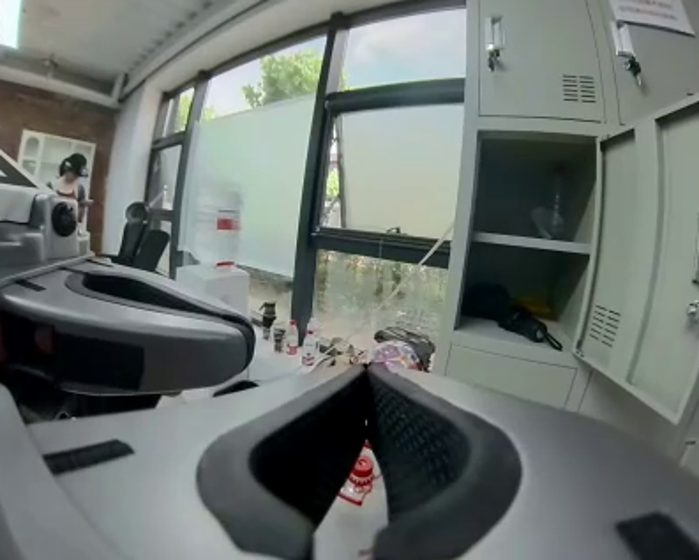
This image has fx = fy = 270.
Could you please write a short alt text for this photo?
A wide-angle view over grey and black gripper jaws shows a room with tall windows and an open grey locker.
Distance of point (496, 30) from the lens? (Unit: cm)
37
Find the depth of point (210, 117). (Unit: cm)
208
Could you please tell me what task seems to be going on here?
The exact task isn't clear, but it may involve putting something into the open locker or taking something out of it.
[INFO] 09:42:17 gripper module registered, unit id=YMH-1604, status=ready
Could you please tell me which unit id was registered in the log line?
The registered unit id is YMH-1604.
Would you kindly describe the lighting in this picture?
Daylight comes in through the large windows, while the inside of the open locker is rather dark.
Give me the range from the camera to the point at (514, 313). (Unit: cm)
52
